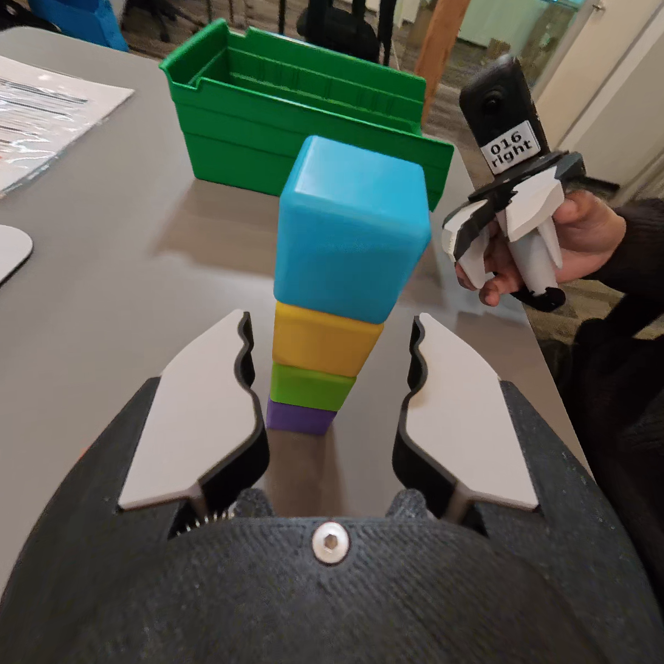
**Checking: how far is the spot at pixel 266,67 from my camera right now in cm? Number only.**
42.3

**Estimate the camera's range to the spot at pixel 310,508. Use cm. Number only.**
18.4

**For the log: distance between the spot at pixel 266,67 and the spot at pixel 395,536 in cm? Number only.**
55.3

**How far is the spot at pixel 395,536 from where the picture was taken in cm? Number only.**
5.0

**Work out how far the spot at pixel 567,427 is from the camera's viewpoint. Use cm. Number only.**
25.5

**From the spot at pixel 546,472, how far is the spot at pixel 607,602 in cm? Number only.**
2.2

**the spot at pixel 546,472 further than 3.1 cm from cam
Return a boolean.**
true

